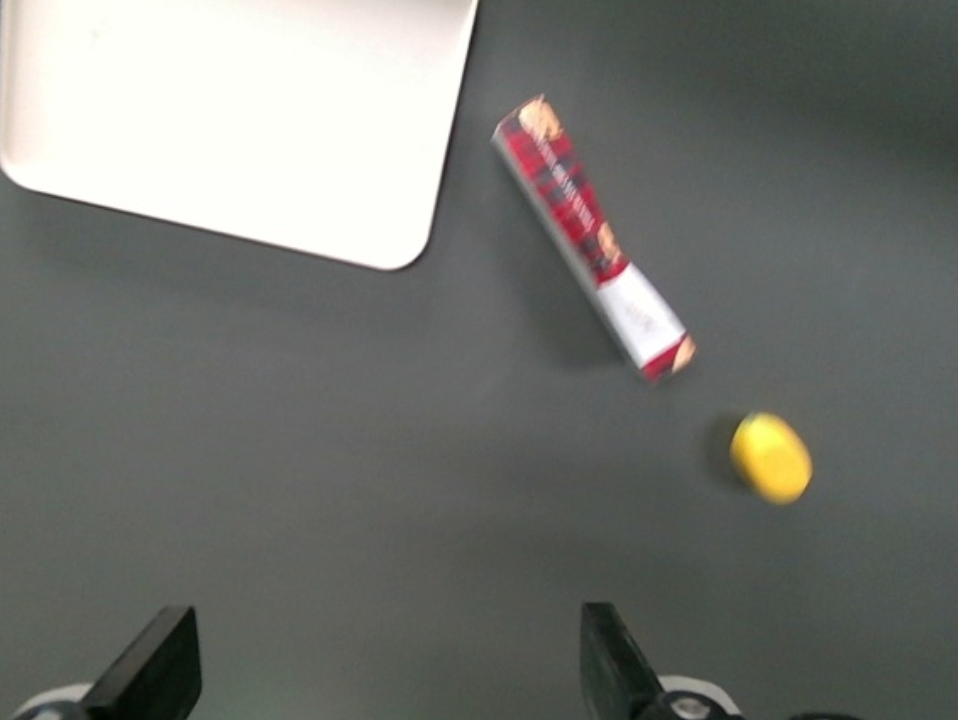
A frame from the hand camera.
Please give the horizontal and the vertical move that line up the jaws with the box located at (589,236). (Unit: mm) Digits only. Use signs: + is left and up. [-134, +117]
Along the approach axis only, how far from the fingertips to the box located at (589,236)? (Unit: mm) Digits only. 361
